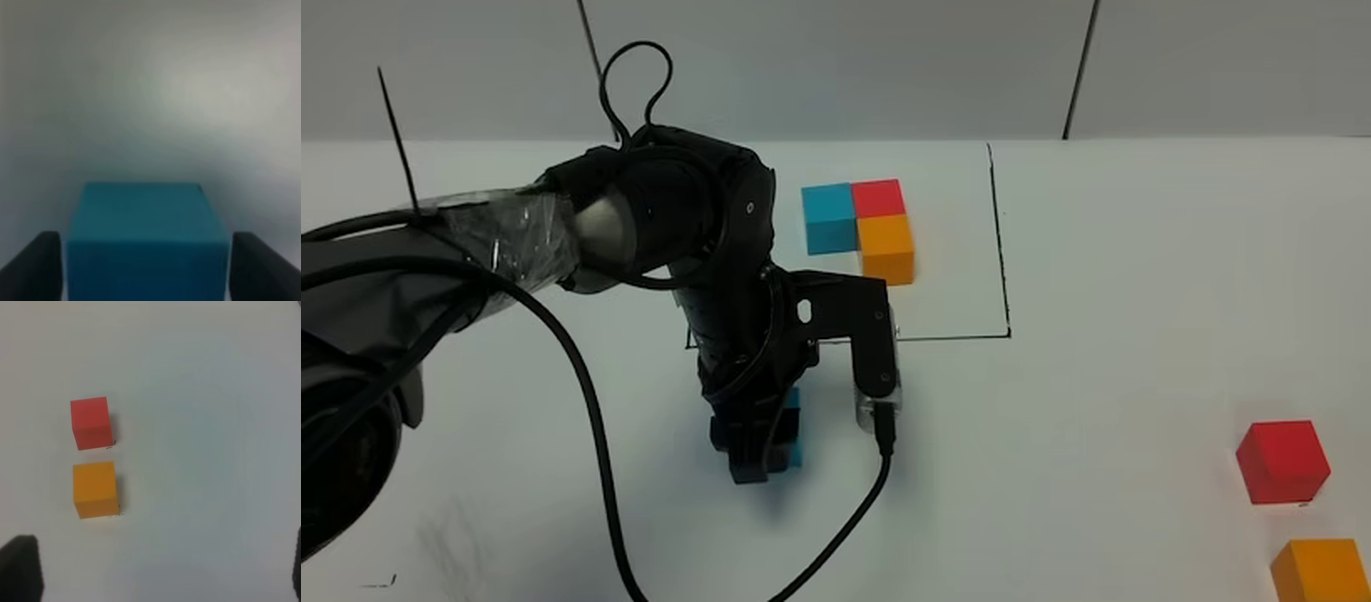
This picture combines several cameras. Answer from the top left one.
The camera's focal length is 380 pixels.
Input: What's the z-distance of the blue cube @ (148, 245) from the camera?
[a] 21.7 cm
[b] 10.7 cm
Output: b
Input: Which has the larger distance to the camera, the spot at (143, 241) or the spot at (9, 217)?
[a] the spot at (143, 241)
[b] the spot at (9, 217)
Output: b
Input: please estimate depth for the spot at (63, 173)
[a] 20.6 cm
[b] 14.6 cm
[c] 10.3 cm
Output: b
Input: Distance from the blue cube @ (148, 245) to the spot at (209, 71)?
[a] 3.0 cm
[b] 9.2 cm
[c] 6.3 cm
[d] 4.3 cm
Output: c
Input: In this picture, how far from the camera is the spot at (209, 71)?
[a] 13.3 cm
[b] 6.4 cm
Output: a
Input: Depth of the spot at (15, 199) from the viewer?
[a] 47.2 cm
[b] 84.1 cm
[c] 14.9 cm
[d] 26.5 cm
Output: c
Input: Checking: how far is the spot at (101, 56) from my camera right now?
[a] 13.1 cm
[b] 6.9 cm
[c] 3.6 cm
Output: a
